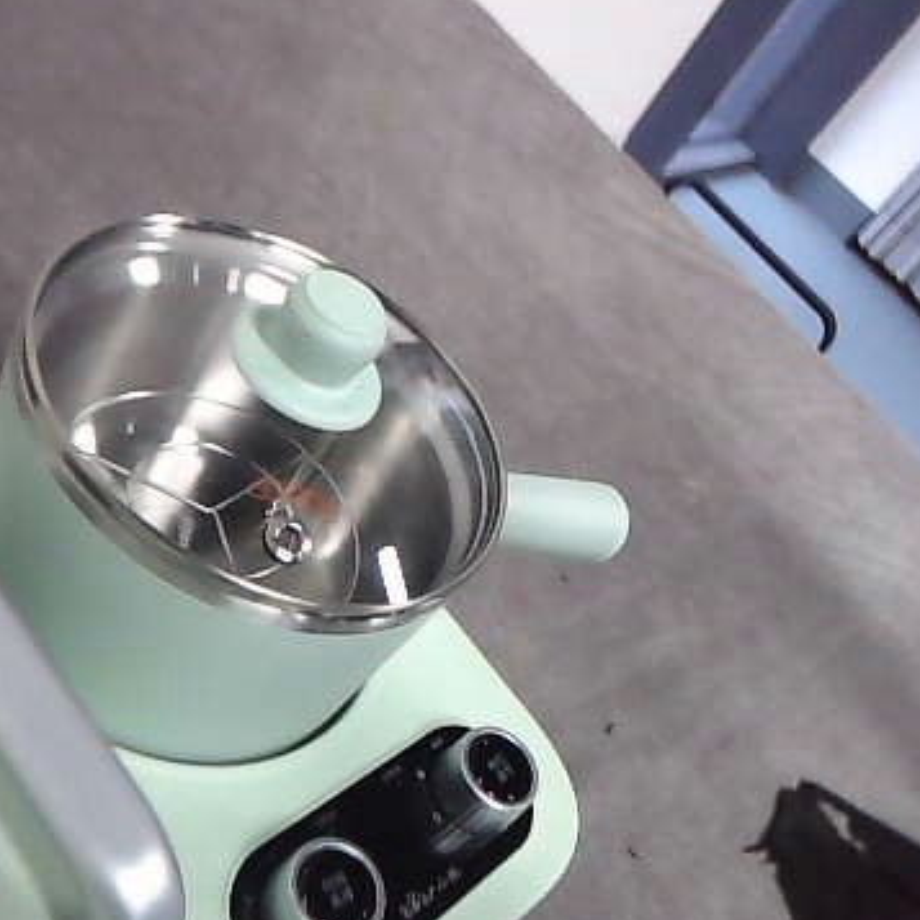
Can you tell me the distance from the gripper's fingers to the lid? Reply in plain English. Distance from the claw tips to the lid is estimated at 23.6 cm.
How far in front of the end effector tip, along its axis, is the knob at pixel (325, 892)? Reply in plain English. Only counting the approach direction, the knob at pixel (325, 892) is forward of the fingertip plane by 18.2 cm.
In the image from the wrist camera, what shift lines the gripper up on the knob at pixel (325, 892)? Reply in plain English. The gripper is lined up with the knob at pixel (325, 892) once it moves 1.8 cm to the left and 14.6 cm down.
